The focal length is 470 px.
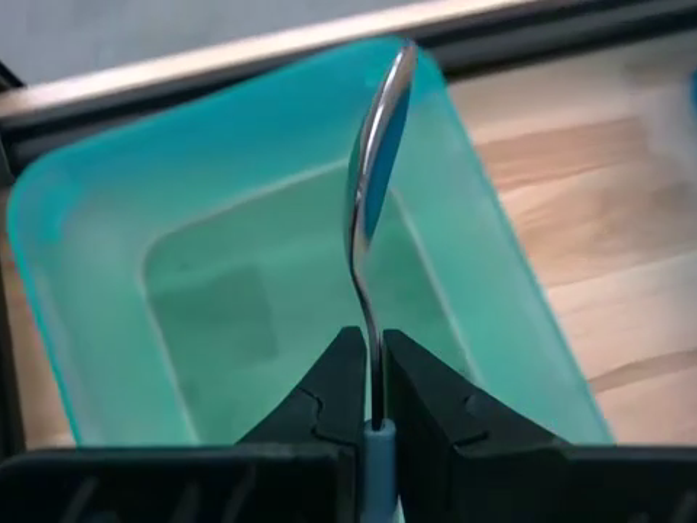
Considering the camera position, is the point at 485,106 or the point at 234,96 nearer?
the point at 234,96

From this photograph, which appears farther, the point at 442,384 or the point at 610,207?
the point at 610,207

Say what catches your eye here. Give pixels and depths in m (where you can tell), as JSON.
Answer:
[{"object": "teal bin", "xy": [95, 234], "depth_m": 0.188}, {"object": "spoon", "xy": [372, 191]}]

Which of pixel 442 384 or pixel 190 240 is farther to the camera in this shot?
pixel 190 240

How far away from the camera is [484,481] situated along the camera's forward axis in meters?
0.05

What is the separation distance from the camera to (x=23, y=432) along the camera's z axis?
0.566 feet

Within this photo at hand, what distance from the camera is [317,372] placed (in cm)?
8.0

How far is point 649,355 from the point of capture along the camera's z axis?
0.19 metres

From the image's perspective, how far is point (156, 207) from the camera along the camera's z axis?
0.627 ft

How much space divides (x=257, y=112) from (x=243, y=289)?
75 millimetres

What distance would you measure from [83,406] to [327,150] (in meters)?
0.14

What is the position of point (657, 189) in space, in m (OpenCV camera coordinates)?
(0.131, -0.031, 0.204)

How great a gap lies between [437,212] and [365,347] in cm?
11.5

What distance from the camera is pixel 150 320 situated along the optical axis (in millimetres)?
181

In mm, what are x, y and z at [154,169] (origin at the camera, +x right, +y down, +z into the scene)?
(-61, -29, 145)

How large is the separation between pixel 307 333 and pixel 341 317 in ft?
0.05

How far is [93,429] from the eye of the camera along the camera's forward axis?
165mm

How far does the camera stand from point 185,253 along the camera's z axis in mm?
189
